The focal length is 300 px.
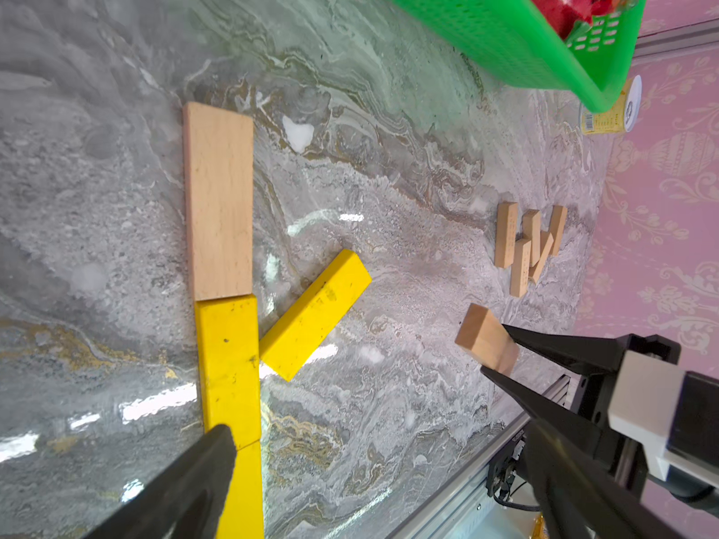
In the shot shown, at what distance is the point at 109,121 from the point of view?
139mm

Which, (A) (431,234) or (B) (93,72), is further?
(A) (431,234)

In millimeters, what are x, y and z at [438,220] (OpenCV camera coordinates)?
(79, -46, 293)

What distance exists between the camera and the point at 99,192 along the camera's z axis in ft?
0.465

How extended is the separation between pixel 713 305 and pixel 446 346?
63.7 cm

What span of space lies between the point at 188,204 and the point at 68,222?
1.79 inches

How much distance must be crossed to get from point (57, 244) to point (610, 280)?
0.905 m

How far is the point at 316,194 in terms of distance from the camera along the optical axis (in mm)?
207

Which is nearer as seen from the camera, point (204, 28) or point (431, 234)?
point (204, 28)

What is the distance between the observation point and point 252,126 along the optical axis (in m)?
0.159

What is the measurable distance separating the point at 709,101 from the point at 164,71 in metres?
0.890

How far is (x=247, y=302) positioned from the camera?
17.7cm

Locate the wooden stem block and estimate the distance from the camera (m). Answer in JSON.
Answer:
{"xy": [219, 200], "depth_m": 0.158}

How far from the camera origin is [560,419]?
0.191 meters

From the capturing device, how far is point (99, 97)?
0.135 metres

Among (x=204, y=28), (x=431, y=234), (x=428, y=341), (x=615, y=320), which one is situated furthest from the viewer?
(x=615, y=320)

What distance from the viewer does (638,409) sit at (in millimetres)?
122

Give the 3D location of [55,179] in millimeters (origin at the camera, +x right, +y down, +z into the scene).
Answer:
(-124, -35, 133)
